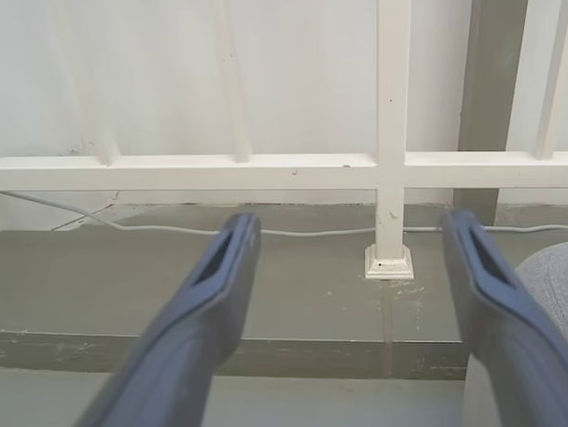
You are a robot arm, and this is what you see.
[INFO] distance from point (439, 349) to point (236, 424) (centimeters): 27.5
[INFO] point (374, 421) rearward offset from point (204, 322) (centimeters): 49.1
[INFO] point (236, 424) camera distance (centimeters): 59.8
